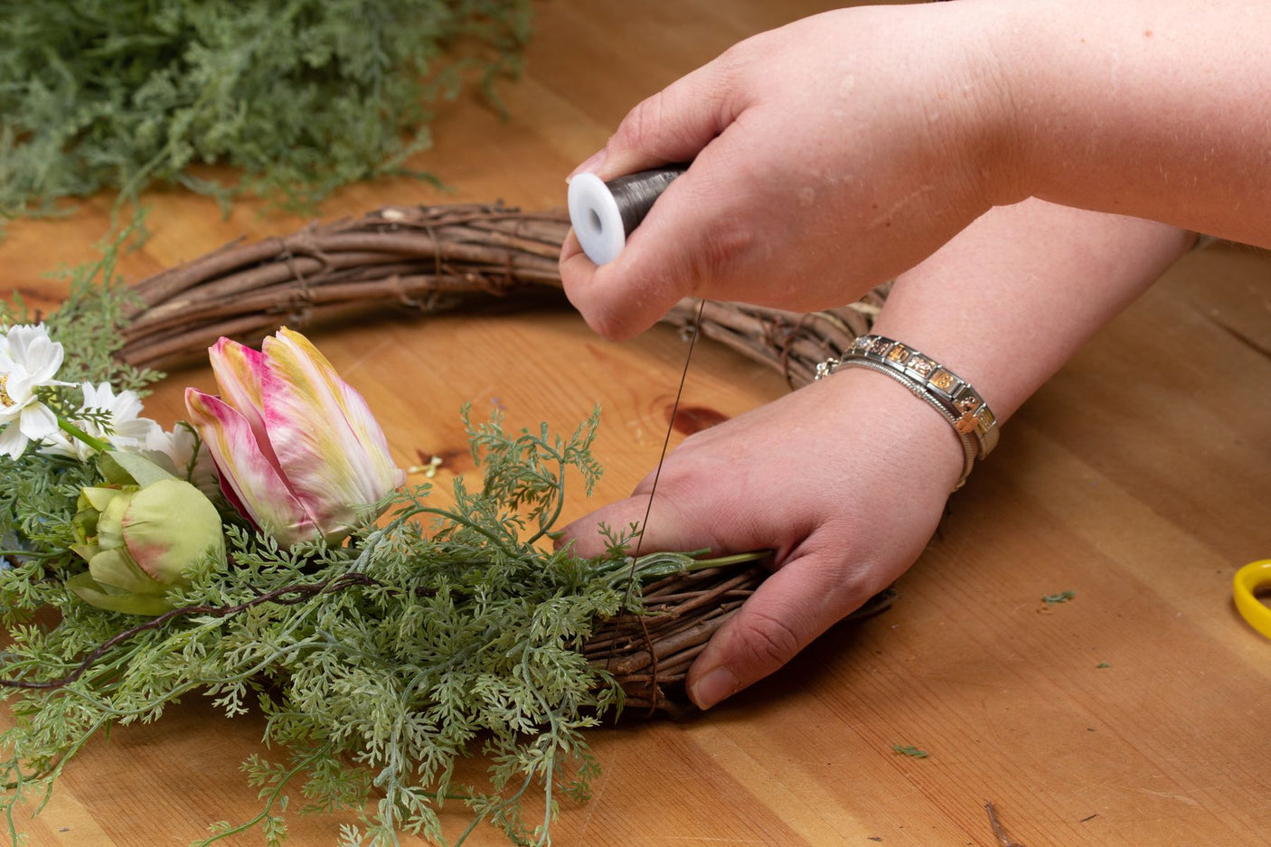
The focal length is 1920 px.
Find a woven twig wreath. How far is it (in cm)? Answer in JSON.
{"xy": [475, 281], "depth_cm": 83.1}
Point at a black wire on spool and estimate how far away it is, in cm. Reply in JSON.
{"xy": [614, 208], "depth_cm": 55.6}
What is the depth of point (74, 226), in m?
0.908
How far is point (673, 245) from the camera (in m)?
0.553
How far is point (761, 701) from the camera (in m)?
0.659
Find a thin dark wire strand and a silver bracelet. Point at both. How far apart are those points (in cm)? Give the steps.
Thin dark wire strand: at (651, 509), depth: about 65.8 cm
Silver bracelet: at (927, 390), depth: about 68.7 cm
Difference in the image plane: about 10.7 cm
Depth difference = 68.7 - 65.8 = 2.9 cm
Total distance = sqrt(difference in the image plane^2 + depth difference^2) = sqrt(10.7^2 + 2.9^2) = 11.1 cm
